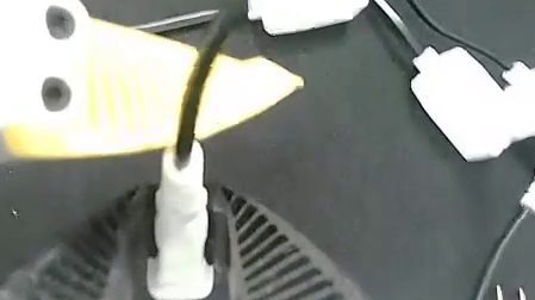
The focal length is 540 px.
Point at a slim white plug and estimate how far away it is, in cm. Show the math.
Location: (179, 254)
Endpoints: (154, 222), (207, 222)
Size in pixels = 207 - 154 = 53 px
Physical size ≈ 1.2 cm
Depth = focal length · physical size / size in pixels = 540 · 1.2 / 53 = 12.2 cm
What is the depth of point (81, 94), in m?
0.084
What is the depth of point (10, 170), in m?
0.214
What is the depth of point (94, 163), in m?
0.223
